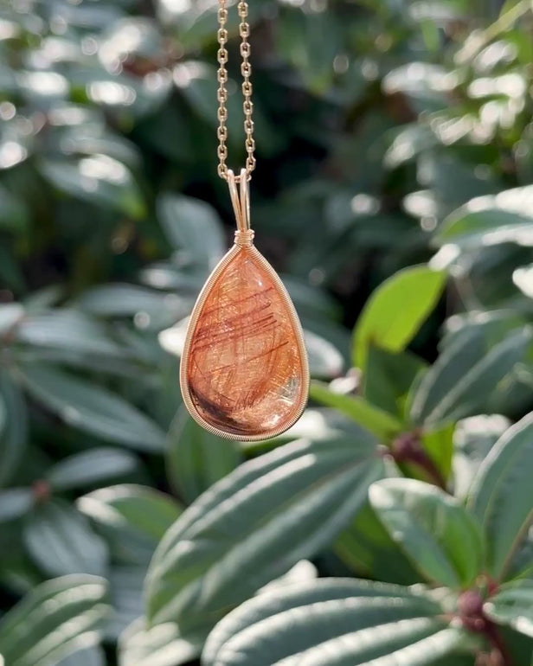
<question>How long is the pendant at x=245, y=343 in actual size? (in centimeters)</question>
<answer>4 centimeters</answer>
<question>Which is bigger, the gold metal frame at x=244, y=246 or the pendant bail at x=240, y=208?</question>
<answer>the gold metal frame</answer>
